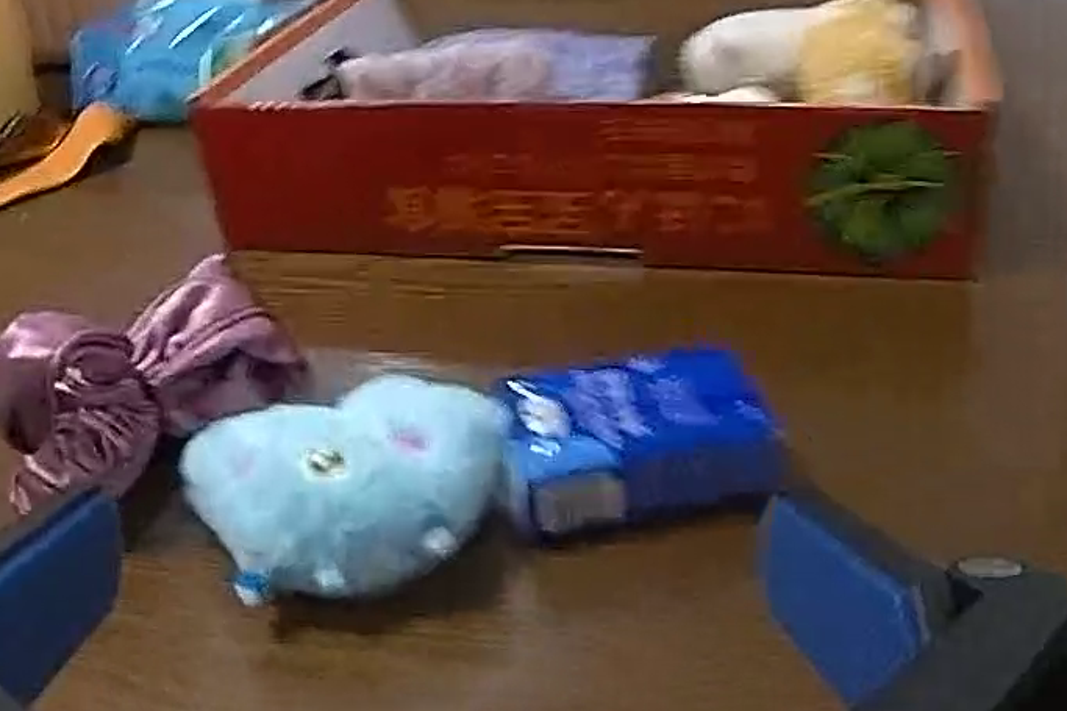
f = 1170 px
Question: Which way could the scrunchie slide in the image and risk hitting the tissue pack, left or right?
Answer: right

Question: If this photo were turned upside down, which would then appear lower in it: the blue plush or the scrunchie?
Answer: the scrunchie

Question: To spot the blue plush near the beginning of an edge-to-edge sweep of the photo, should the sweep begin at the right or left edge?
Answer: left

Question: Rotate this picture by 180°. Which side is the scrunchie on relative to the tissue pack, right or left?
Answer: right

Question: Suppose another picture is butted against this photo's left edge. Is the blue plush nearer that shared border than the opposite edge?
Answer: yes

